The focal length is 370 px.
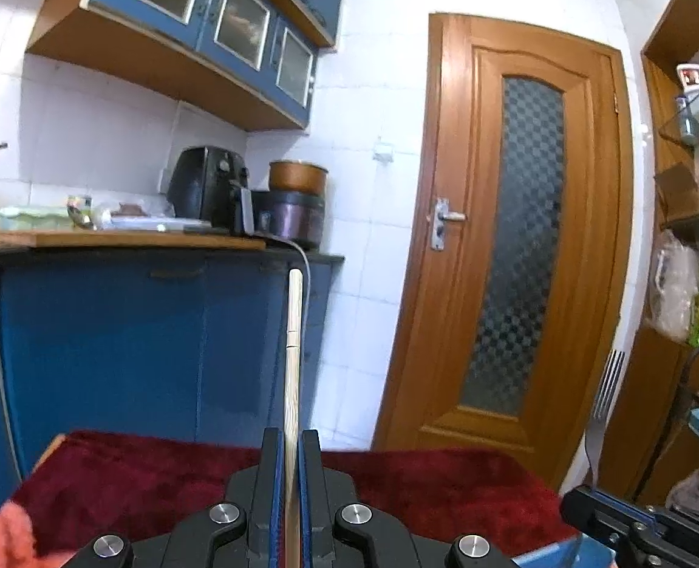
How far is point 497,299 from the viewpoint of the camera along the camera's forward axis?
128.5 centimetres

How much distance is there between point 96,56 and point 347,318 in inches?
51.49

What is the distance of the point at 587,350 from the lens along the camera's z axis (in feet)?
3.955

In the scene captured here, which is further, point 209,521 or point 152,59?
point 152,59

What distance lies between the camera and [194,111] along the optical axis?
4.134ft

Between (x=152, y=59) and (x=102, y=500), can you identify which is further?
(x=152, y=59)

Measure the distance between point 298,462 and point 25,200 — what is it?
1059 mm

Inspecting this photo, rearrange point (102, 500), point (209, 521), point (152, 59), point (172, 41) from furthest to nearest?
point (152, 59) > point (172, 41) > point (102, 500) > point (209, 521)

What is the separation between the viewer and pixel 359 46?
1.439 m

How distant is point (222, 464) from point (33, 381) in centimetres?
34.9

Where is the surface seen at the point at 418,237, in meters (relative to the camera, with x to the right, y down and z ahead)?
(0.253, -0.172, 1.359)

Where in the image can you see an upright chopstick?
(294, 351)

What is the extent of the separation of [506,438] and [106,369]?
134.9 centimetres

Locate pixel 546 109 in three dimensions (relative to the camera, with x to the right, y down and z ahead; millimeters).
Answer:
(778, -694, 1199)

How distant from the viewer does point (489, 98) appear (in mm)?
1232

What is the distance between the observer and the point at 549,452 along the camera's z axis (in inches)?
48.81

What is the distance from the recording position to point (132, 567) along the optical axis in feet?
0.165

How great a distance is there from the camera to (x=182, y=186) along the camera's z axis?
1026mm
